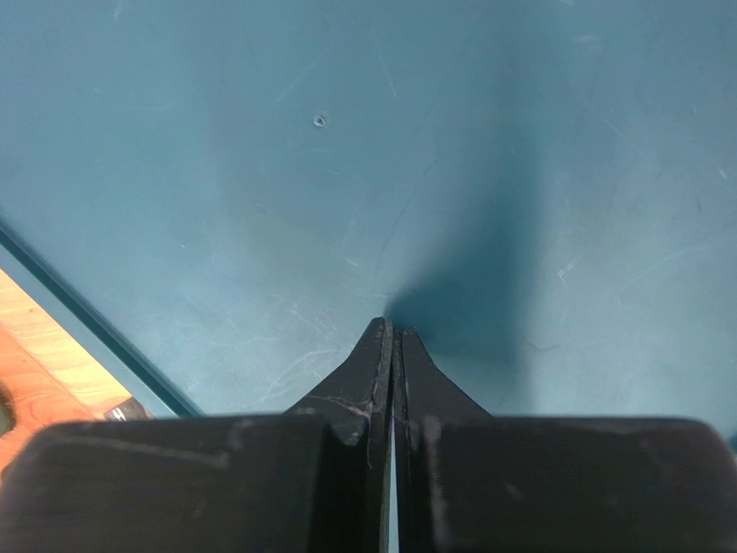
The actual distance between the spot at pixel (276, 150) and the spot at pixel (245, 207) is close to 21 mm.
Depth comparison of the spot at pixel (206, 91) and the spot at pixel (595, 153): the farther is the spot at pixel (206, 91).
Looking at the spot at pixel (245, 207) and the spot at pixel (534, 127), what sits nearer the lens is the spot at pixel (534, 127).
